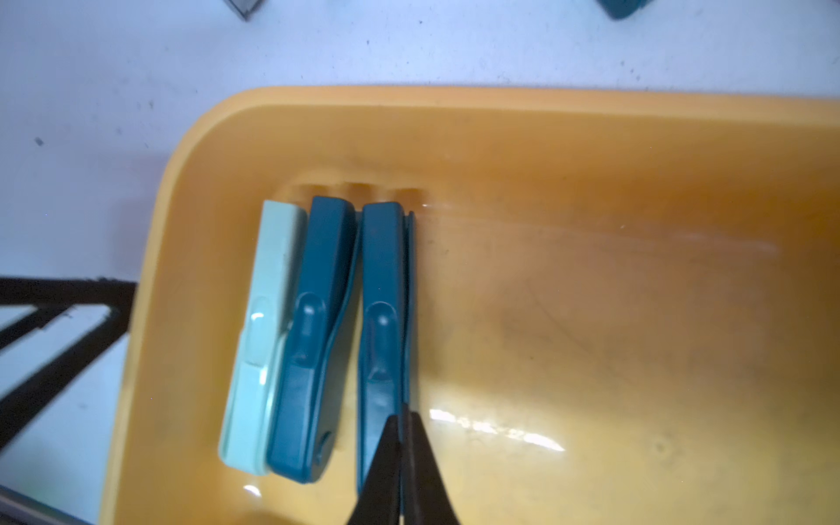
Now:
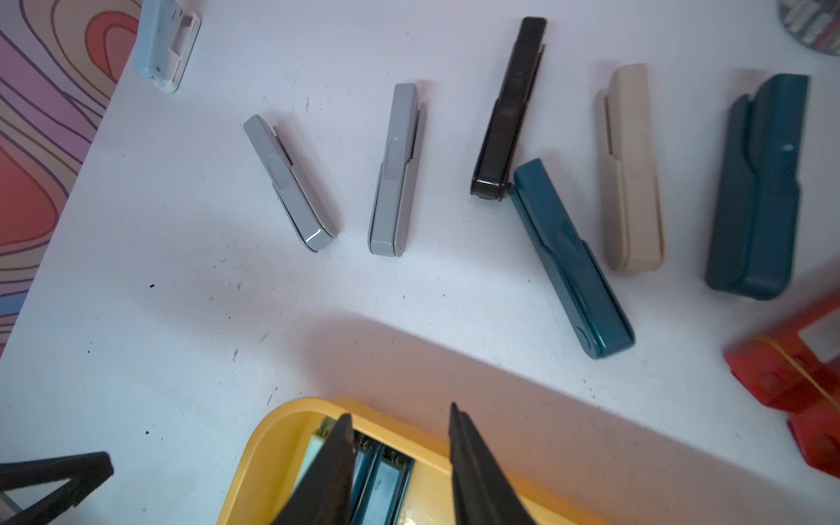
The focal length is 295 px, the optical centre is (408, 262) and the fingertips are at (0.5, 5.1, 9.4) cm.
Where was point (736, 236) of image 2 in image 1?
out of view
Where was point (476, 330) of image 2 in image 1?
[471, 50]
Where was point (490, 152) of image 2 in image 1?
out of view
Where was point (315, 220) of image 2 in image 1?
out of view
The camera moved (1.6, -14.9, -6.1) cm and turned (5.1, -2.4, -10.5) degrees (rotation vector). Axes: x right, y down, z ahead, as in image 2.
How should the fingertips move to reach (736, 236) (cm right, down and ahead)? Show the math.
Match in image 1: out of view, so can't triangulate
Depth by eye ≈ 19.3 cm
Right of the camera ≈ 21.6 cm
Down from the camera ≈ -1.6 cm
From the fingertips = (right, down, depth) − fingertips = (21.6, -1.6, 19.3) − (0.5, 5.1, 9.4) = (21.1, -6.7, 9.9) cm
Would closing now pinch that exact spot? no
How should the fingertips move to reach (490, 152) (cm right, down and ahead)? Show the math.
Match in image 1: out of view, so can't triangulate
Depth by eye ≈ 24.0 cm
Right of the camera ≈ 6.7 cm
Down from the camera ≈ -8.3 cm
From the fingertips = (right, down, depth) − fingertips = (6.7, -8.3, 24.0) − (0.5, 5.1, 9.4) = (6.2, -13.4, 14.6) cm
Would closing now pinch that exact spot? no
